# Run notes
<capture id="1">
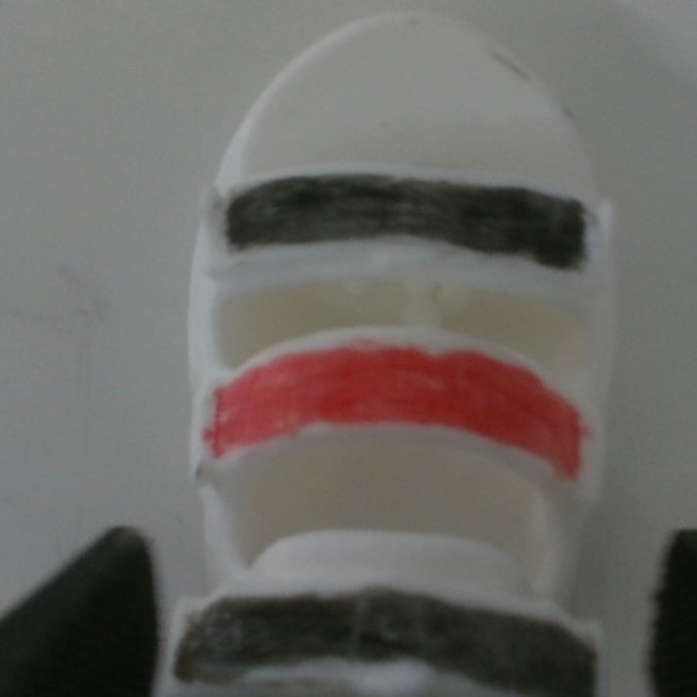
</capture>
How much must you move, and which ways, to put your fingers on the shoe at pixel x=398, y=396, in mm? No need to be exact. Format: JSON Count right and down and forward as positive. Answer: {"right_mm": -3, "down_mm": -34, "forward_mm": -14}
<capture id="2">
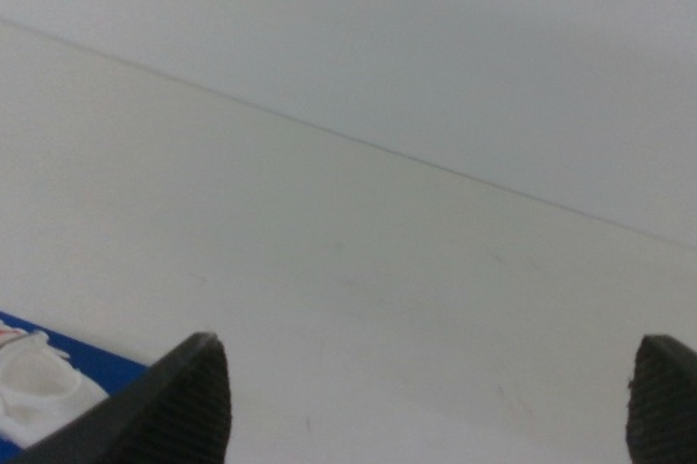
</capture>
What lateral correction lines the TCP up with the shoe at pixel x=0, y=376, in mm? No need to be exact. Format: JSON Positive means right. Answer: {"right_mm": -220}
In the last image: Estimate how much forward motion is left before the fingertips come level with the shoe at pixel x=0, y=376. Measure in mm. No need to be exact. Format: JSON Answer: {"value_mm": 201}
